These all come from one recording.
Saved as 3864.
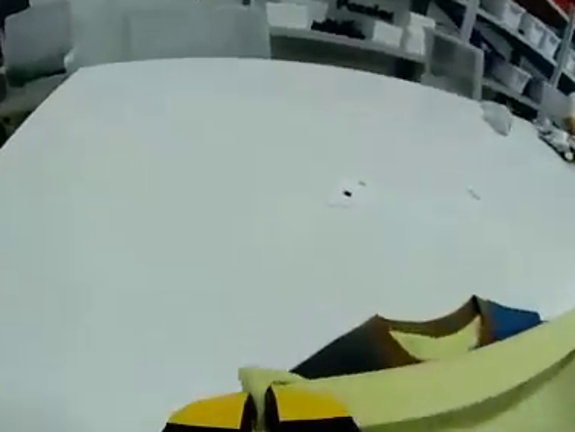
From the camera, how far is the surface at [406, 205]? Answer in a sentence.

The surface at [406, 205] sits about 36.7 cm away.

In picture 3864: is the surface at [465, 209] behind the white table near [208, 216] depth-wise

yep

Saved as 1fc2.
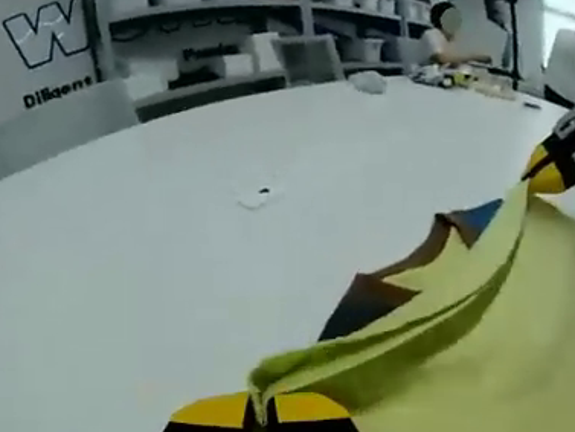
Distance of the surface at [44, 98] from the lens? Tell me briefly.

Around 168.9 cm.

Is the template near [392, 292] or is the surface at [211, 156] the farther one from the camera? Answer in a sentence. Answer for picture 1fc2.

The surface at [211, 156] is further.

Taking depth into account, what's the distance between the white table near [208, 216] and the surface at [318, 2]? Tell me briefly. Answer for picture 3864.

Estimated: 213.0 cm.

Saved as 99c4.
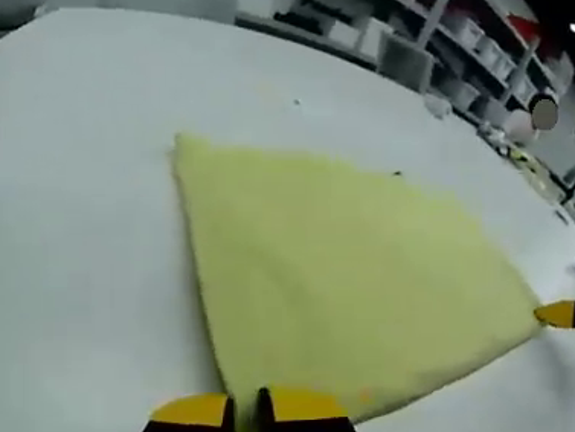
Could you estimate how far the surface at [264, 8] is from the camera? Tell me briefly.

Close to 172.8 cm.

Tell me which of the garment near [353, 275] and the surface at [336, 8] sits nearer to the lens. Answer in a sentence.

The garment near [353, 275] is nearer the lens.

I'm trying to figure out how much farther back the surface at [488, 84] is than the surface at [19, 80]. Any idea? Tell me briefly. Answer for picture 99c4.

278.5 cm farther.

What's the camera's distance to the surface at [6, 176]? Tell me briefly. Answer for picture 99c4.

14.9 cm or so.

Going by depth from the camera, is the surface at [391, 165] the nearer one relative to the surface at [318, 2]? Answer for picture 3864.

yep

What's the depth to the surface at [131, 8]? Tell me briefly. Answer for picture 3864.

About 175.1 cm.

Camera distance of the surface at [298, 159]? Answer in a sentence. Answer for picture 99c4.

That's 26.7 cm.

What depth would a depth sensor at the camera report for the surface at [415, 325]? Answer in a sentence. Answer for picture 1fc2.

The camera is 14.3 cm from the surface at [415, 325].

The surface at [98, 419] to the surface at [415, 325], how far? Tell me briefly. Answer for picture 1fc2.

Best guess: 17.3 cm.

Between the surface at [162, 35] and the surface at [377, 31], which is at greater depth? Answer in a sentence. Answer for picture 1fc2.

The surface at [377, 31] is further.

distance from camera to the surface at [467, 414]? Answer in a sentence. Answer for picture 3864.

The depth is 16.6 cm.

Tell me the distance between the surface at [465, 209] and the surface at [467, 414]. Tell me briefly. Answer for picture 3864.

~28.9 cm

